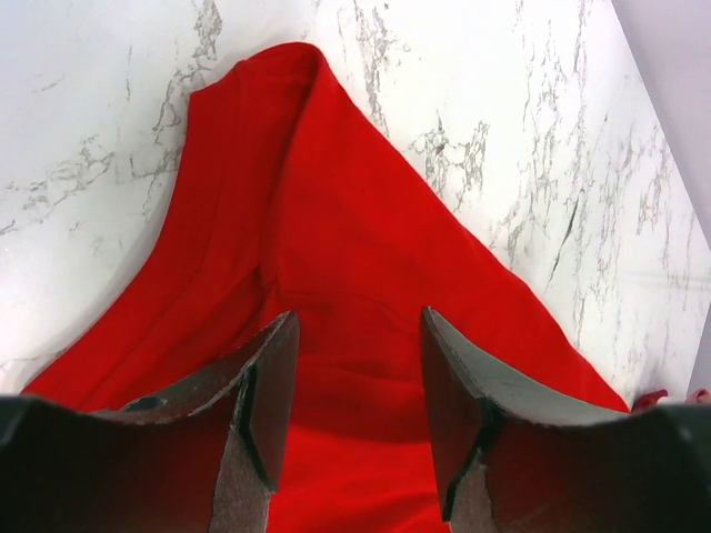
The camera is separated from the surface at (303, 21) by 21.7 centimeters.
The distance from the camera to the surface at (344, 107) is 21.9 centimeters.
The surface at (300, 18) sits 21.6 centimeters from the camera.
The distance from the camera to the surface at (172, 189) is 18.7 centimeters.
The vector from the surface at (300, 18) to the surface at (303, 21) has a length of 0.2 centimeters.
